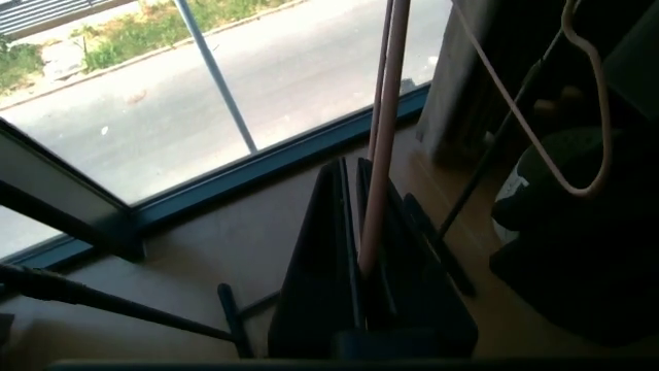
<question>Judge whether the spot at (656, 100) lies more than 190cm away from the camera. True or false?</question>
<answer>false</answer>
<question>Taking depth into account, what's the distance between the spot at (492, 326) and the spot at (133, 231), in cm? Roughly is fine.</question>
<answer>131cm</answer>
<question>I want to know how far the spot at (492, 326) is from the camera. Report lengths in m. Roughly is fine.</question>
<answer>1.06m</answer>
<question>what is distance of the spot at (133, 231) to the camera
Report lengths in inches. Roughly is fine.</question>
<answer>50in</answer>
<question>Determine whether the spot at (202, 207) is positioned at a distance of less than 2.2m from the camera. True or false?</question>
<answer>true</answer>
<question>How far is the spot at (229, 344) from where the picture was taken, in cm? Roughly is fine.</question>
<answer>110cm</answer>
